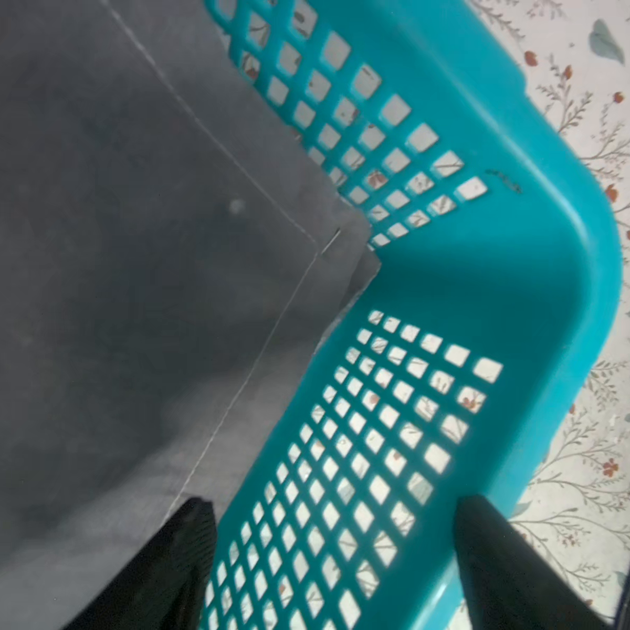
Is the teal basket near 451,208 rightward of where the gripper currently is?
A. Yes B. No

A

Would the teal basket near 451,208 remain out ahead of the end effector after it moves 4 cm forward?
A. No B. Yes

B

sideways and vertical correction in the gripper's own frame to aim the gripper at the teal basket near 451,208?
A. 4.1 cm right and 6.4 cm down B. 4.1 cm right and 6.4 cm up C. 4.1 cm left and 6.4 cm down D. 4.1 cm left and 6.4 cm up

B

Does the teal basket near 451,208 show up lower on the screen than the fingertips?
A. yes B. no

B

